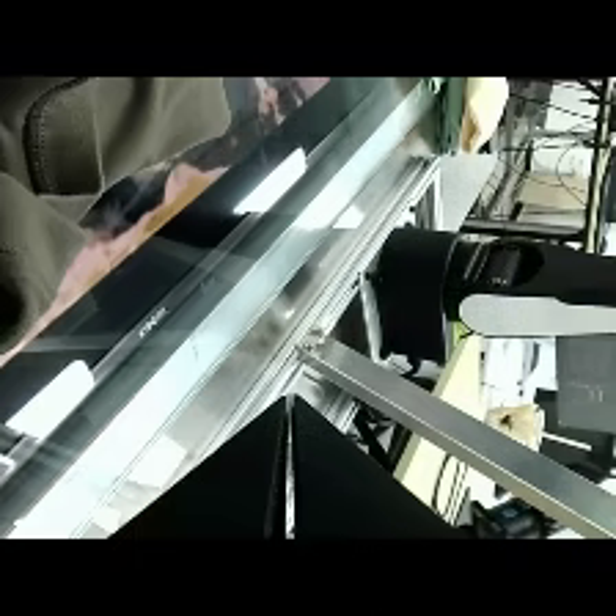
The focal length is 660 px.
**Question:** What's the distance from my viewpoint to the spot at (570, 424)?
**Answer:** approx. 172.4 cm

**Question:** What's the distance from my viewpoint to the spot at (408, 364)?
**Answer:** approx. 78.3 cm

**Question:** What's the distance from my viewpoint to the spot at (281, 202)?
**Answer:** approx. 54.2 cm

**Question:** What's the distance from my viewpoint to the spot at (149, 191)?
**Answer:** approx. 40.2 cm

